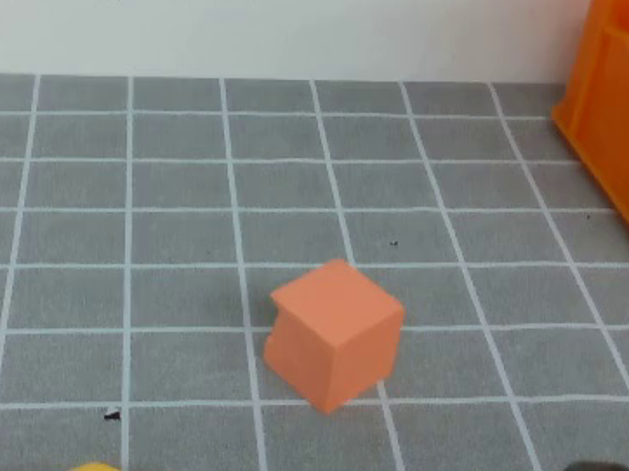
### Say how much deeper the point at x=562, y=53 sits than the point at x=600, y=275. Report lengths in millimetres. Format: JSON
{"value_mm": 95}

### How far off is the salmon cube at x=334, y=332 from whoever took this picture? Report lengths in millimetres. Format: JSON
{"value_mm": 375}

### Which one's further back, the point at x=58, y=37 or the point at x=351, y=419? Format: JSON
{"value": "point at x=58, y=37"}

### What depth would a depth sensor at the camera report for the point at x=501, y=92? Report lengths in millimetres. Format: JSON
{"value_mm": 600}

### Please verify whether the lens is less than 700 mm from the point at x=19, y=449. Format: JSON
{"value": true}

